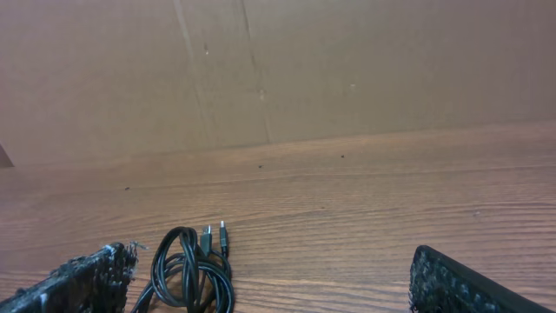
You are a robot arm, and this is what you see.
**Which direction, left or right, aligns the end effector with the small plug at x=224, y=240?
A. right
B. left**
B

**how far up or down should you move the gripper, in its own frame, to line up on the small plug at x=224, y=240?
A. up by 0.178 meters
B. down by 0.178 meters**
B

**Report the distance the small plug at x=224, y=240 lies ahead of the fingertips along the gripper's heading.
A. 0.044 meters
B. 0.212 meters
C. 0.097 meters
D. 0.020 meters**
B

